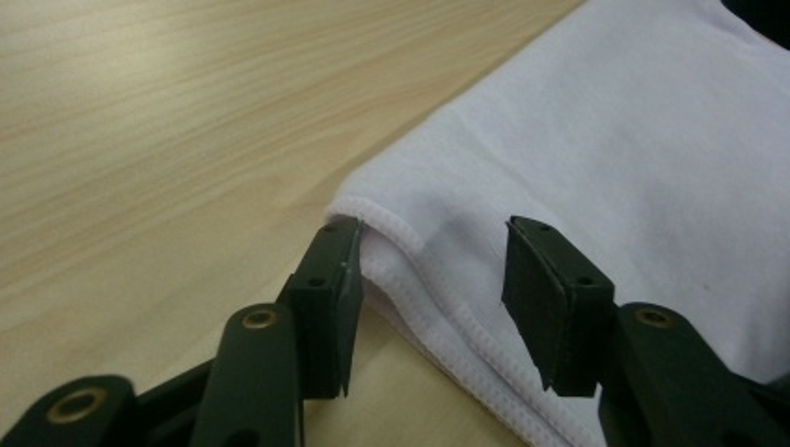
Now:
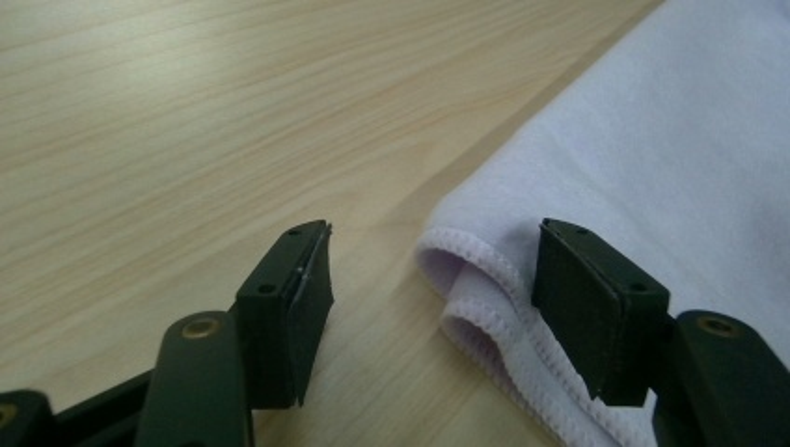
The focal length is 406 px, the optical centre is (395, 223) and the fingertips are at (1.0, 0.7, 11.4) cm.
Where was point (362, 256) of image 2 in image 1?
[283, 232]
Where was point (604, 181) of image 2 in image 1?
[506, 158]
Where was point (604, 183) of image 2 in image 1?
[506, 159]
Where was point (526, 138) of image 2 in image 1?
[435, 120]
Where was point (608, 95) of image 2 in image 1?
[518, 84]
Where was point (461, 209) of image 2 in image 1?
[365, 179]
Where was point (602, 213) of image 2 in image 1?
[498, 180]
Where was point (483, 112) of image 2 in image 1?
[407, 103]
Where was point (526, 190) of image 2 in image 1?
[424, 160]
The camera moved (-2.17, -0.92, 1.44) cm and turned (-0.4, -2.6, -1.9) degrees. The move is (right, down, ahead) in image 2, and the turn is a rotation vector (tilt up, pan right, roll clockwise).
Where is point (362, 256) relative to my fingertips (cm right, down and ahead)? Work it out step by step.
In image 1: (283, 232)
Lens distortion: small
Without the rotation = (283, 232) rotated by (0.4, 2.6, 1.9) degrees = (302, 226)
Disparity in x = 302 − 362 = -60 px
Pixels from centre = 302 − 395 = -93 px
Depth = (focal length × move right − pixels from centre × move ahead) ÷ disparity = (406 × (-2.17) − (-93) × 1.44) ÷ (-60) = (-881.02 − (-133.92)) ÷ (-60) = -747.1 ÷ (-60) = 12.5 cm
Right of the camera = (x − centre x) × depth ÷ focal length = (362 − 395) × 12.5 ÷ 406 = -1.0 cm
Down from the camera = (y − centre y) × depth ÷ focal length = (256 − 223) × 12.5 ÷ 406 = 1.0 cm
From the fingertips = (right, down, depth) − fingertips = (-1.0, 1.0, 12.5) − (1.0, 0.7, 11.4) = (-2.0, 0.3, 1.1) cm
If I closed now, would that point be between the fingertips? maybe
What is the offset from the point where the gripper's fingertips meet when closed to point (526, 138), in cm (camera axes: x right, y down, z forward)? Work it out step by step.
In image 1: (435, 120)
Lens distortion: small
Without the rotation = (435, 120) rotated by (0.4, 2.6, 1.9) degrees = (457, 118)
Disparity in x = 457 − 526 = -69 px
Pixels from centre = 457 − 395 = 62 px
Depth = (focal length × move right − pixels from centre × move ahead) ÷ disparity = (406 × (-2.17) − 62 × 1.44) ÷ (-69) = (-881.02 − 89.28) ÷ (-69) = -970.3 ÷ (-69) = 14.1 cm
Right of the camera = (x − centre x) × depth ÷ focal length = (526 − 395) × 14.1 ÷ 406 = 4.5 cm
Down from the camera = (y − centre y) × depth ÷ focal length = (138 − 223) × 14.1 ÷ 406 = -3.0 cm
From the fingertips = (right, down, depth) − fingertips = (4.5, -3.0, 14.1) − (1.0, 0.7, 11.4) = (3.5, -3.7, 2.7) cm
If I closed now, would that point be between the fingertips? no
